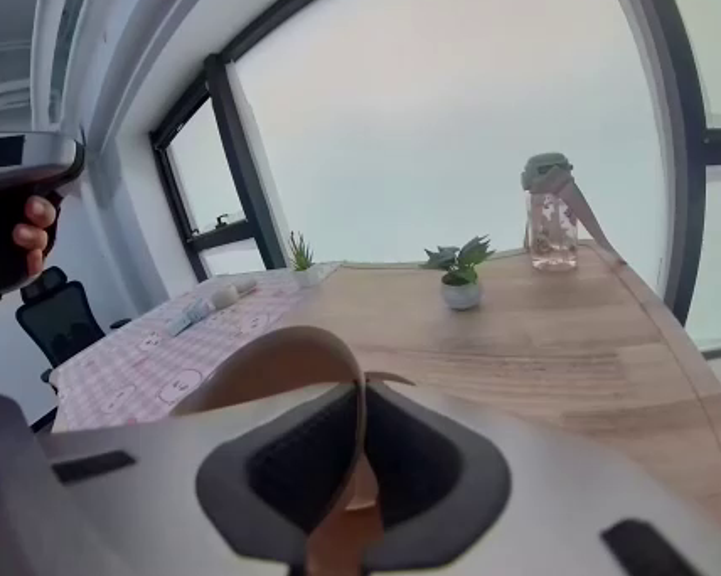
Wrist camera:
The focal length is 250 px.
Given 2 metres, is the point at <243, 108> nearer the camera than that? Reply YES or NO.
YES
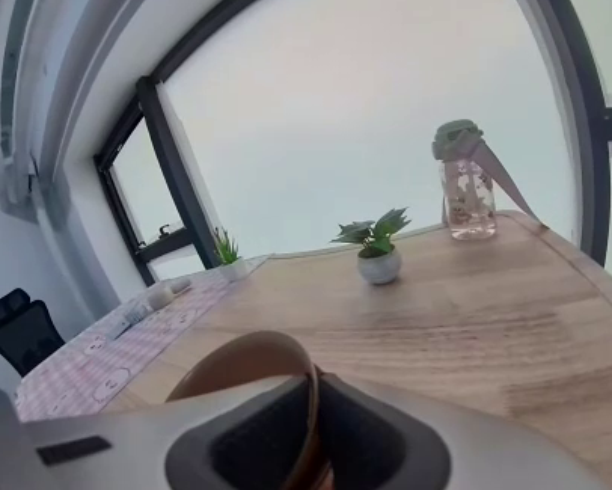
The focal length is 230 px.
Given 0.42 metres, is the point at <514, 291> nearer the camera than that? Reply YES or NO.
YES
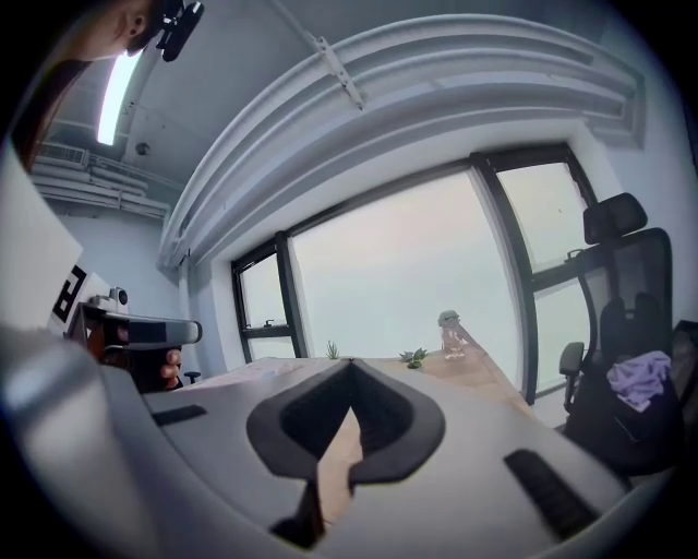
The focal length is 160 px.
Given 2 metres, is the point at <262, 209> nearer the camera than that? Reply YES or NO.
YES
